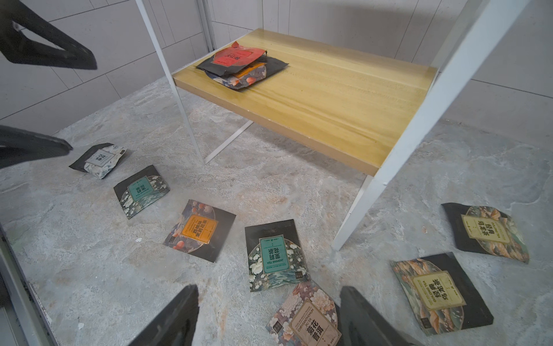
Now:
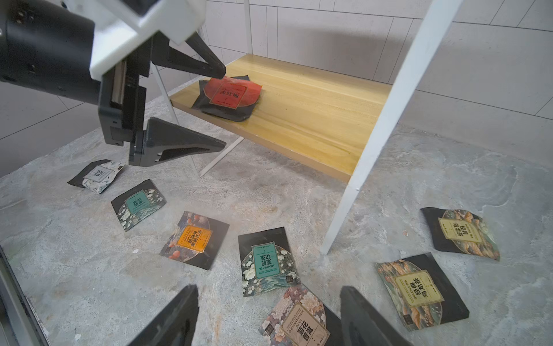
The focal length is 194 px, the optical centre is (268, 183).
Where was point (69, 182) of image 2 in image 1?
[71, 165]
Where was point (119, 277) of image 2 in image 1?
[122, 266]
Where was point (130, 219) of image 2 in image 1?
[133, 207]
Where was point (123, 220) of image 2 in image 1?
[125, 207]
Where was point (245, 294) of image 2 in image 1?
[252, 289]
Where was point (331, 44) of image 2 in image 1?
[349, 20]
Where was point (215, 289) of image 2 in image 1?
[220, 282]
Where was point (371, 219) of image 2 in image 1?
[387, 214]
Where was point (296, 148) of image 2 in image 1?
[314, 134]
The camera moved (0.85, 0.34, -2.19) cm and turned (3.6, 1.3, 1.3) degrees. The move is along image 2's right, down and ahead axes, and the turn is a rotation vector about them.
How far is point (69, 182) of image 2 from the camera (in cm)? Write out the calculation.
Match in image 1: (71, 165)
Lens distortion: small
Corrected for the turn = (71, 165) rotated by (-3.6, -1.3, -1.3) degrees = (62, 182)
Parallax in x = 62 - 69 = -7 px, too small to triangulate
Estimated depth ≈ 42.8 cm
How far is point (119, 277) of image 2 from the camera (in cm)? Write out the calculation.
Match in image 1: (122, 266)
Lens distortion: small, but non-square pixels can throw off triangulation
Estimated depth ≈ 29.7 cm
